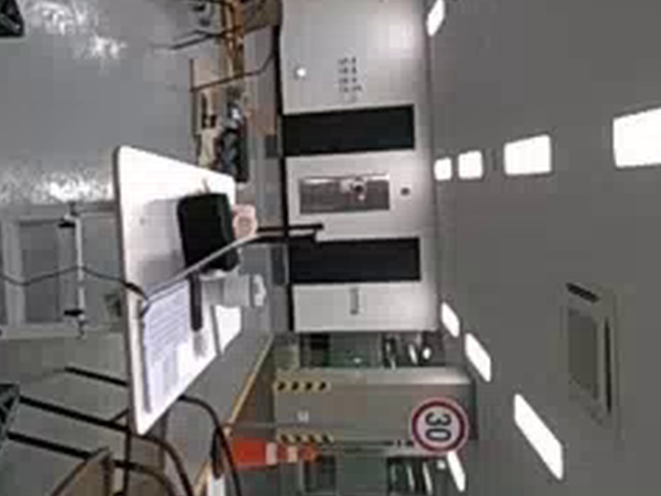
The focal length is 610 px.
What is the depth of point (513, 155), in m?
5.344
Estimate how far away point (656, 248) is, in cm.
308.4
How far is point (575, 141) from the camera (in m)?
4.077
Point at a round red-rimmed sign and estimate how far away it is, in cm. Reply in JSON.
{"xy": [438, 427], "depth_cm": 476.7}
